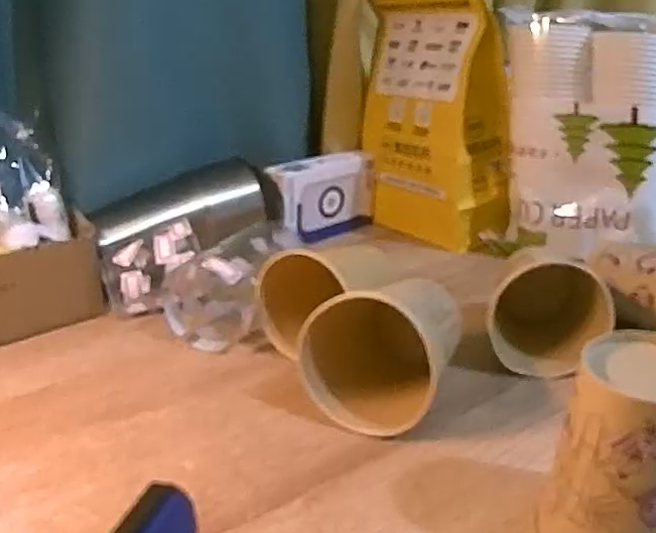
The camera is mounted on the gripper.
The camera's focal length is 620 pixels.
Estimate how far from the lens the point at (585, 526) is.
The camera is 19.1 cm from the point at (585, 526).

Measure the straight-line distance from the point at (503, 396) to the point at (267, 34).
41.0 cm

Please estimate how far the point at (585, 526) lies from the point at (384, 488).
~9.9 cm

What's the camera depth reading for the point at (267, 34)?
Close to 56.6 cm.

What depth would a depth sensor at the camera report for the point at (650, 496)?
Looks like 17.6 cm.

